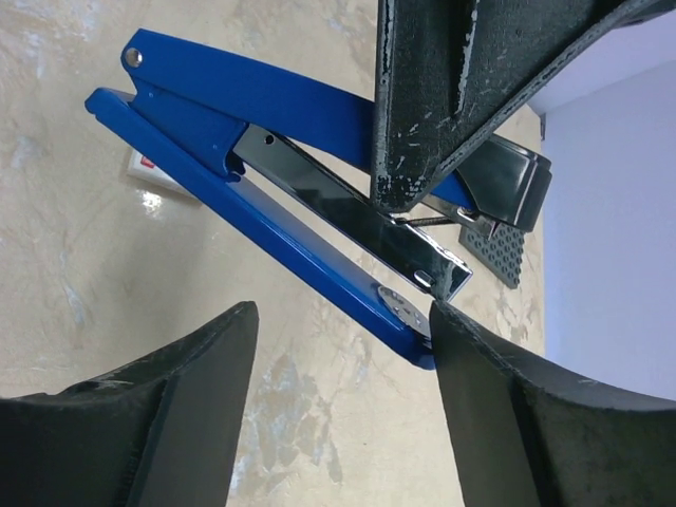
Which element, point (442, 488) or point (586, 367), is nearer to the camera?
point (442, 488)

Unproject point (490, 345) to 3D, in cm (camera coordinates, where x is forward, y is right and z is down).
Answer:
(9.9, 3.4, 2.0)

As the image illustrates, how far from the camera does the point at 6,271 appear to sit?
0.219m

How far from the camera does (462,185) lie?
0.133 metres

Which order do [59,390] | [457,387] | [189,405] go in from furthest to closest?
[59,390], [457,387], [189,405]

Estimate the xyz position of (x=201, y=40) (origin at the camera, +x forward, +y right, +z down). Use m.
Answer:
(0.316, -0.111, -0.168)

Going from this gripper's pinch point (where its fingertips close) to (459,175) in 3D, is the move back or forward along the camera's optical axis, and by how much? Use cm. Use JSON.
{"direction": "back", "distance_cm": 1.8}

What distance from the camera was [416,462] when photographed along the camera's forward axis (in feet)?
1.299

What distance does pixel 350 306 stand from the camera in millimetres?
138

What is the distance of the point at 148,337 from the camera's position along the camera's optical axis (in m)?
0.260

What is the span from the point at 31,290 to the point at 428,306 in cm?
34.0

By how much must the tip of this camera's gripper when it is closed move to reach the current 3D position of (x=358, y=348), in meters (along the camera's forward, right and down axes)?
(0.221, 0.012, 0.061)

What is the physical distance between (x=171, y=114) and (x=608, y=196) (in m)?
0.683

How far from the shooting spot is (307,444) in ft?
1.058

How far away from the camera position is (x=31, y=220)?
0.753 feet

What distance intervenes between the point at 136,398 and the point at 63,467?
1.3cm

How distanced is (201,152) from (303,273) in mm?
53

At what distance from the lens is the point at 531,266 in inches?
24.20

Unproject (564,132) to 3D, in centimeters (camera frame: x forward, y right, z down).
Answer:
(72.6, 38.4, -22.4)

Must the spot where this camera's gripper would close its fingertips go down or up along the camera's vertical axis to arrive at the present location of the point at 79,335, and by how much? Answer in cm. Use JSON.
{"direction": "down", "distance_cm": 2.5}

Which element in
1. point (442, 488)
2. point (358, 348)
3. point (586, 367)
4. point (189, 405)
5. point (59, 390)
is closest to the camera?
point (189, 405)

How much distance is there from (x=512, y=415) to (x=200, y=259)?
253 mm

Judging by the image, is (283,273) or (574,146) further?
(574,146)

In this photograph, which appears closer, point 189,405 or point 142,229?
point 189,405

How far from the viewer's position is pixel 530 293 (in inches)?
23.58

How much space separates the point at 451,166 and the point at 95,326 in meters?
0.225

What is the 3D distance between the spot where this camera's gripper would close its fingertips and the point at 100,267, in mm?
178
